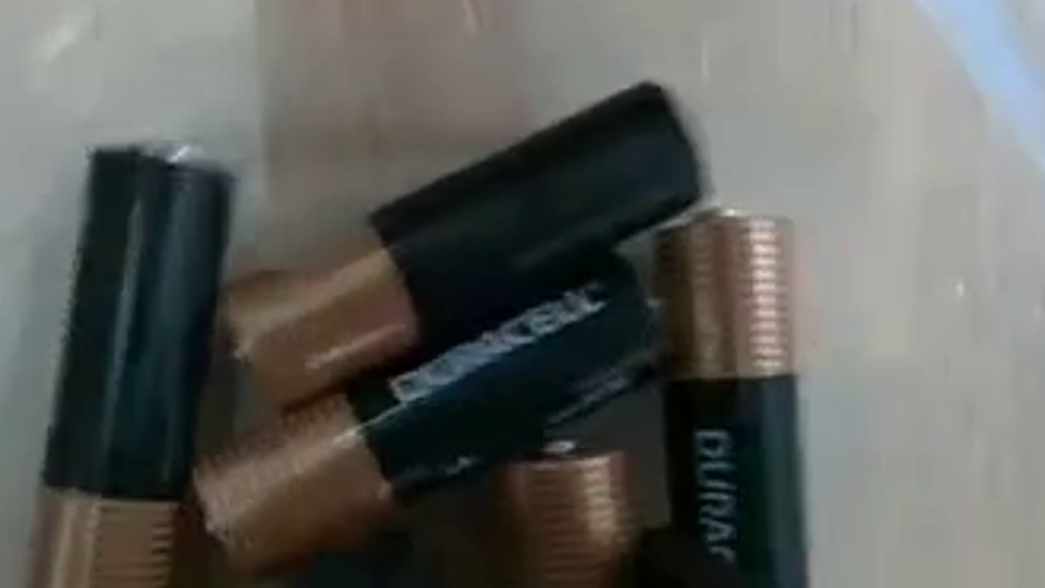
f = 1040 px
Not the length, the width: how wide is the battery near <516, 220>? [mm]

14 millimeters

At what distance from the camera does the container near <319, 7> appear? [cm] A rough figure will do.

12 centimeters

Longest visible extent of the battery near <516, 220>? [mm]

48 millimeters

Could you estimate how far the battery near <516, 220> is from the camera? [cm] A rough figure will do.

10 centimeters

